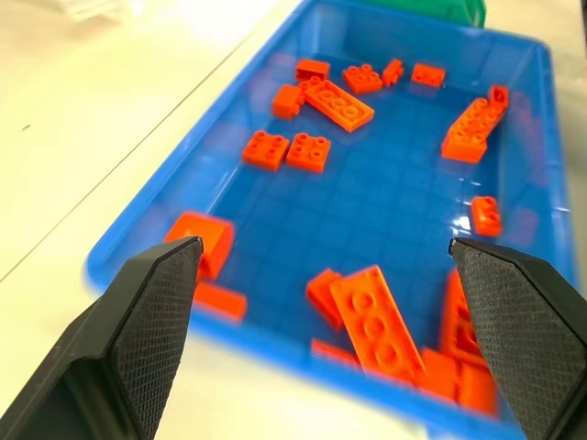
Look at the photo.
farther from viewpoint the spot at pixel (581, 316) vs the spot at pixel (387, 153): the spot at pixel (387, 153)
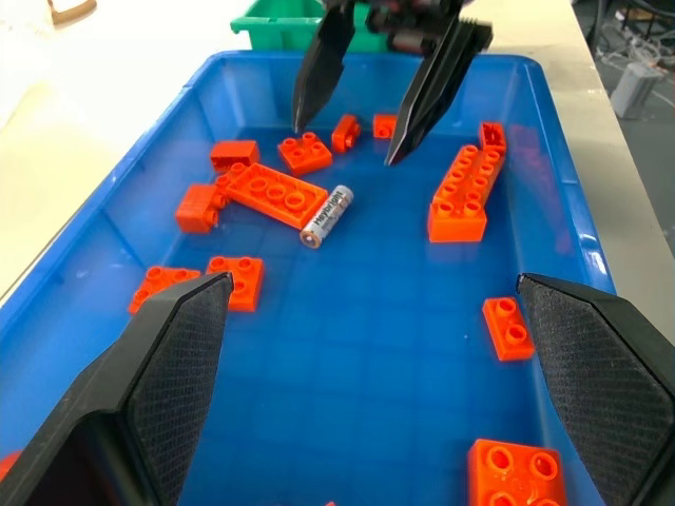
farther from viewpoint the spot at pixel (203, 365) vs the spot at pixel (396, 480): the spot at pixel (396, 480)
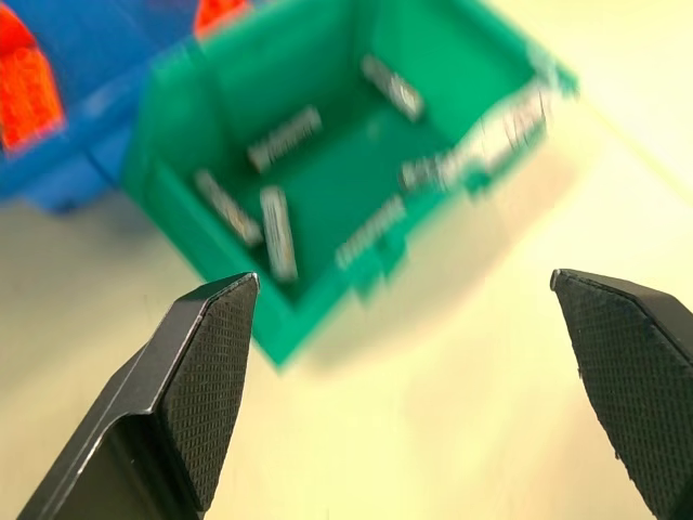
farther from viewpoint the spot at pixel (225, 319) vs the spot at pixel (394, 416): the spot at pixel (394, 416)
